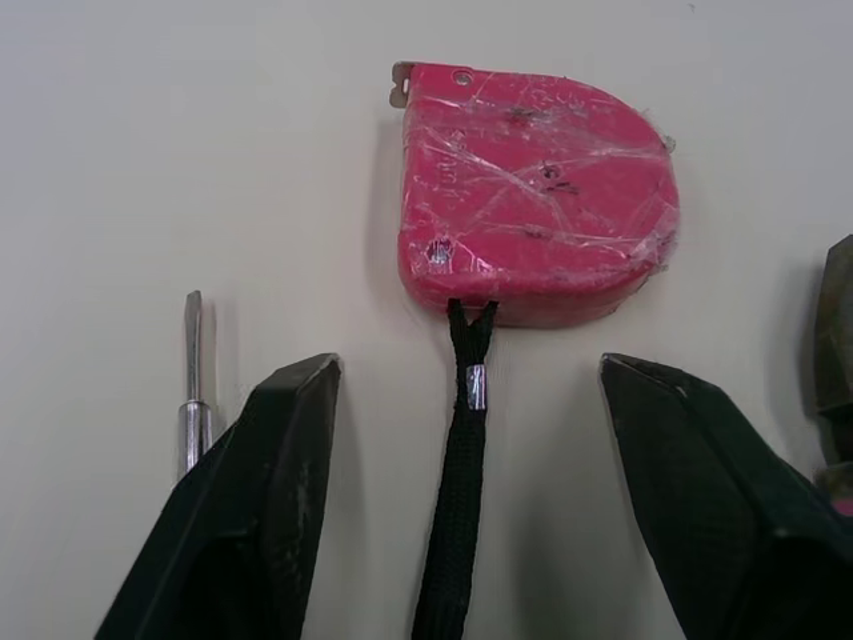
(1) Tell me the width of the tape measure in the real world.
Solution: About 5.5 centimetres.
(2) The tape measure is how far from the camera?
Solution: About 10.4 centimetres.
